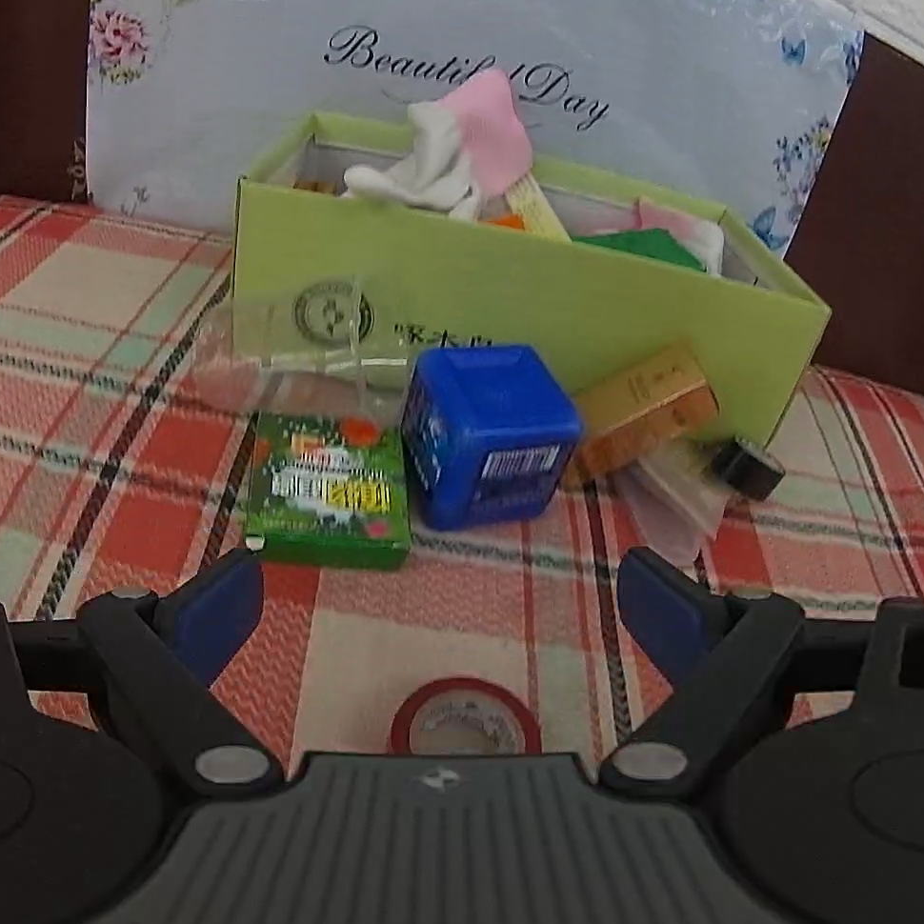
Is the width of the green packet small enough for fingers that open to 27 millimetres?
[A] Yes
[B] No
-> [B] No
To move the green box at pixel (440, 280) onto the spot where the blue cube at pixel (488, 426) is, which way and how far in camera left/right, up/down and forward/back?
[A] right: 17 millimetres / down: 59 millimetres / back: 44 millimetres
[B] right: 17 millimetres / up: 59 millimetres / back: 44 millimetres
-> [A] right: 17 millimetres / down: 59 millimetres / back: 44 millimetres
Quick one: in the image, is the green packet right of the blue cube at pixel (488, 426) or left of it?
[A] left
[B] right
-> [A] left
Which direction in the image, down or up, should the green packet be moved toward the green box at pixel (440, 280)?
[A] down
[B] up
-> [B] up
